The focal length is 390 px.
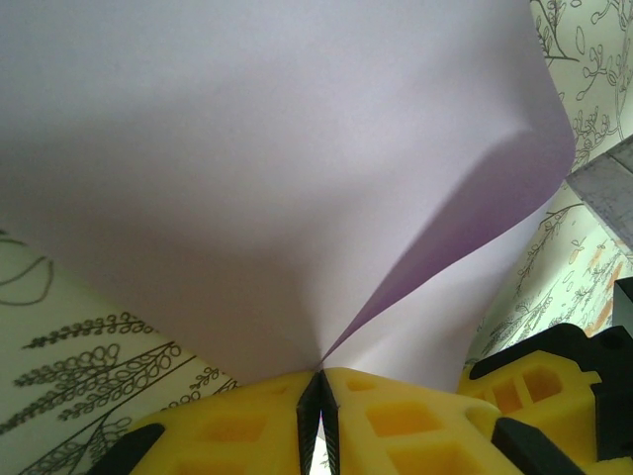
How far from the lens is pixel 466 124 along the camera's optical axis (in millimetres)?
95

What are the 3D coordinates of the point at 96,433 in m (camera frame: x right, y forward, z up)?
(-0.036, 0.061, -0.031)

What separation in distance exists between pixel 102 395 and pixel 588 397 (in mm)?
119

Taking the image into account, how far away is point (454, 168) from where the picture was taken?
0.098 m

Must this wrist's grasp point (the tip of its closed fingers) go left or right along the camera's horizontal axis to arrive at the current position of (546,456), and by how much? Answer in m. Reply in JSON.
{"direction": "right", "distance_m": 0.030}

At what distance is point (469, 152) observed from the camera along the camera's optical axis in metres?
0.099

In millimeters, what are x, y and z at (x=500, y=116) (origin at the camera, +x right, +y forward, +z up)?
(49, 104, 33)

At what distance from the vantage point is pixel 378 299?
0.096 meters

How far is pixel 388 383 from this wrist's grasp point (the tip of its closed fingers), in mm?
23

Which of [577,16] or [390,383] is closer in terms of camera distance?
[390,383]

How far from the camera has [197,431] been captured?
0.065 metres

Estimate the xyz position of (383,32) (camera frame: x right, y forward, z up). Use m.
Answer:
(0.011, 0.070, 0.037)

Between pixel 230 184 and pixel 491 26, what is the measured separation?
0.072 metres

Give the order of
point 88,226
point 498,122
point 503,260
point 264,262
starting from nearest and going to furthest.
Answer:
point 88,226 → point 264,262 → point 498,122 → point 503,260

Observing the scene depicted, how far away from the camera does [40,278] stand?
4.9 centimetres

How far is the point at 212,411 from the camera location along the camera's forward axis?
7.0cm

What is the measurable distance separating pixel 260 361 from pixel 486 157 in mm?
79

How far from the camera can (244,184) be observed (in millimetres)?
63

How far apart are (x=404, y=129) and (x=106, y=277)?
0.062m

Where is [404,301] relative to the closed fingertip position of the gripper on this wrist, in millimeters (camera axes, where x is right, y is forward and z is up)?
(21, 10, 17)

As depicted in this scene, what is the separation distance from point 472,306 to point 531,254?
0.040 metres

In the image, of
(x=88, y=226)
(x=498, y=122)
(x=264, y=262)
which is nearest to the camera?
(x=88, y=226)

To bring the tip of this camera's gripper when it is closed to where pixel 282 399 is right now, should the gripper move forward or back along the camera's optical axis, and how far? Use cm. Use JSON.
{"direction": "back", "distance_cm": 2.0}

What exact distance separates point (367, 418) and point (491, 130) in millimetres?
80

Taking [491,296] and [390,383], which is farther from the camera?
[491,296]

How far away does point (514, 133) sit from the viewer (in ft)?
0.365

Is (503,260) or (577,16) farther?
(503,260)
